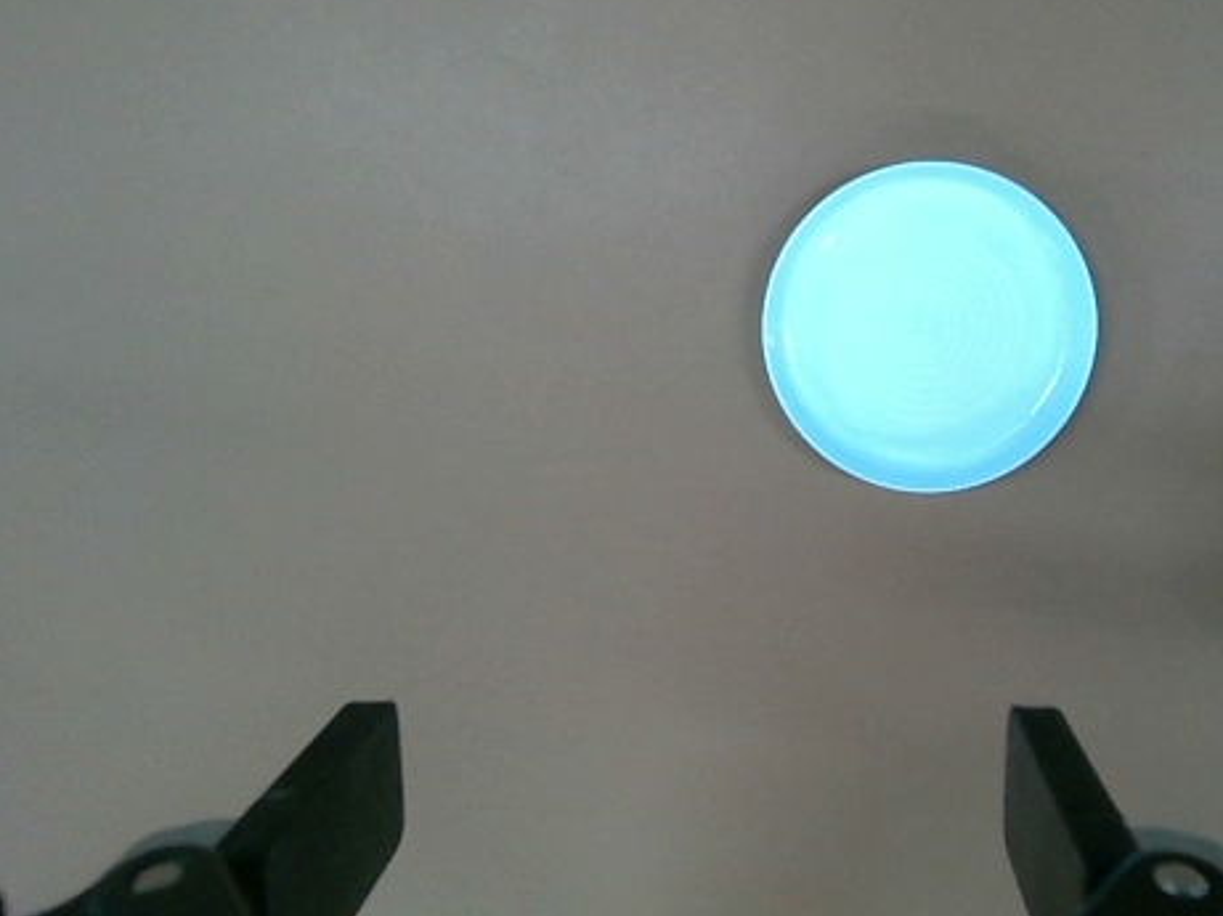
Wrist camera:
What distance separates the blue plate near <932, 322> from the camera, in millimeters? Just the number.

587

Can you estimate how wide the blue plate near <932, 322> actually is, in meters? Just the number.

0.186

